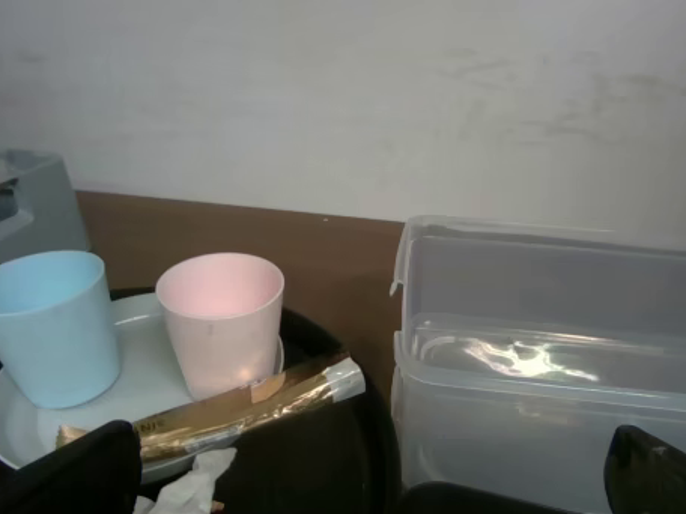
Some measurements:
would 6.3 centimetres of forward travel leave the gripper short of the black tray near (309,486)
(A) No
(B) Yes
(B) Yes
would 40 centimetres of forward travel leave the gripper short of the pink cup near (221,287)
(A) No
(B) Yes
(A) No
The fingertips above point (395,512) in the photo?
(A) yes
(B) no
(A) yes
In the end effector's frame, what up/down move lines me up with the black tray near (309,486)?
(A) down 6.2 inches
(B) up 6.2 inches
(A) down 6.2 inches
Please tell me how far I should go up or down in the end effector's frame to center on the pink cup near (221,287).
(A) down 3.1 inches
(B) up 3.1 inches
(A) down 3.1 inches
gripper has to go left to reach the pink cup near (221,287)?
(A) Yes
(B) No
(A) Yes
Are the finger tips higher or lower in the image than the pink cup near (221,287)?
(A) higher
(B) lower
(B) lower
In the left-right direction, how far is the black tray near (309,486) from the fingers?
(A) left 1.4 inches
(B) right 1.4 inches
(A) left 1.4 inches
